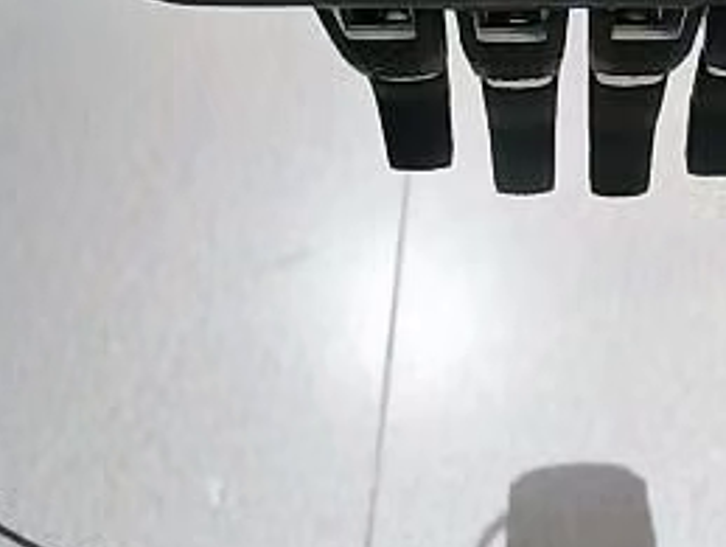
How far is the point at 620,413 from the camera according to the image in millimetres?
534

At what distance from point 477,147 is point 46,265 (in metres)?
0.30

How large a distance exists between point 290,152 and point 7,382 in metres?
0.23

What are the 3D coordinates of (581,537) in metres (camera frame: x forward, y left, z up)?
(0.503, -0.123, -0.151)

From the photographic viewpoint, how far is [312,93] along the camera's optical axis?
0.71m

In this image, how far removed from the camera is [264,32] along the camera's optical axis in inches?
29.40

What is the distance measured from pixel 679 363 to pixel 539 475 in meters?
0.11

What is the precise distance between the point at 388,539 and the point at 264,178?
10.90 inches

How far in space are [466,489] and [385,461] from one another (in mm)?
52

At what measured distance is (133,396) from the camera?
1.988 feet

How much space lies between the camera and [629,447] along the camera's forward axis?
0.52m

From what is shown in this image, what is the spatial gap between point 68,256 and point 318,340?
0.608 feet

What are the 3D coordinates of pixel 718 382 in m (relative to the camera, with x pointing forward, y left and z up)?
(0.530, -0.219, -0.070)

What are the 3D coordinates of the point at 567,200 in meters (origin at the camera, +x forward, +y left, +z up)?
(0.619, -0.142, 0.050)

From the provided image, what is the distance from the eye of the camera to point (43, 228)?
685 mm

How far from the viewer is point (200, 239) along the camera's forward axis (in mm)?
657

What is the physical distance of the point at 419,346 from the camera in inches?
23.03

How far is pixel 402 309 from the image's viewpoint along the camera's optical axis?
601mm
